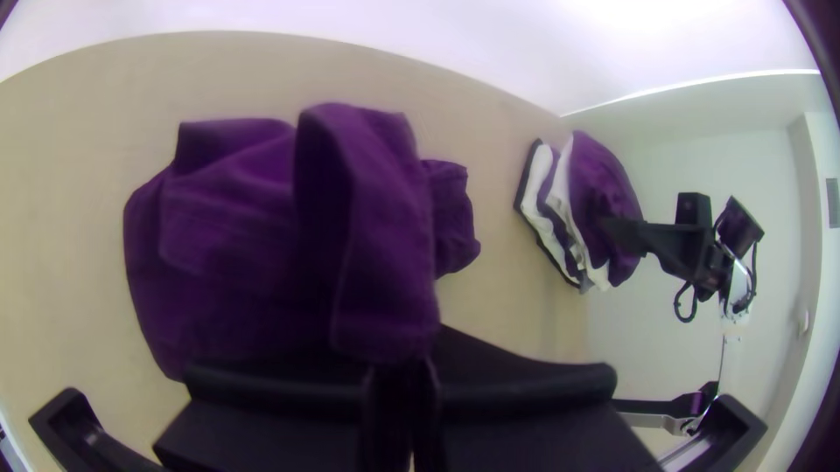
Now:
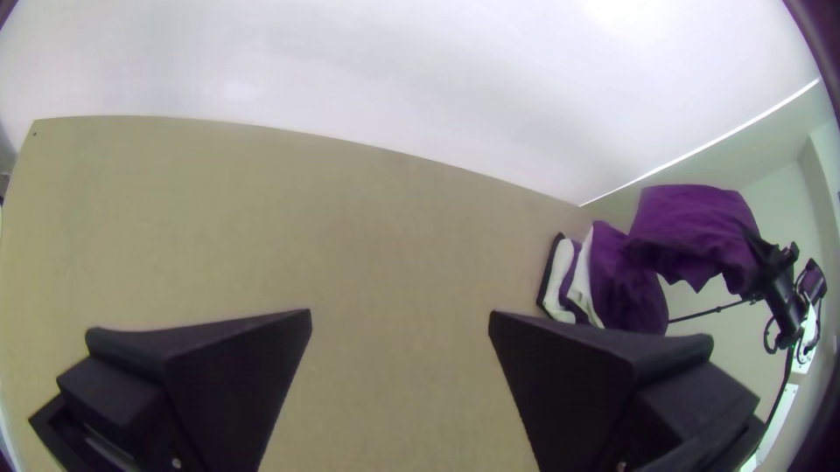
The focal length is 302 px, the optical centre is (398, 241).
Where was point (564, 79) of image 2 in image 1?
out of view
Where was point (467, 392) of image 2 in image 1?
[444, 295]
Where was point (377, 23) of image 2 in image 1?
out of view
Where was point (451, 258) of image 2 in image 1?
[425, 155]
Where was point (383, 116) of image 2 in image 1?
[352, 14]
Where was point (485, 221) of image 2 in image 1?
[460, 120]
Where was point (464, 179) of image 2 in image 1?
[438, 76]
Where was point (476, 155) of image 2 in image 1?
[451, 55]
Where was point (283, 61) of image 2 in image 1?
out of view
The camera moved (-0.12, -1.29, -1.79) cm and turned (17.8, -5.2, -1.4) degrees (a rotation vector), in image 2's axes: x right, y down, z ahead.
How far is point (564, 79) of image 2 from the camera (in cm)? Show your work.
Match in image 1: out of view, so can't triangulate
Depth ≈ 42.7 cm
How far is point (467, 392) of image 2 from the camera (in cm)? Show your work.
Match in image 1: (444, 295)
Lens distortion: too large to triangulate
Depth ≈ 37.0 cm
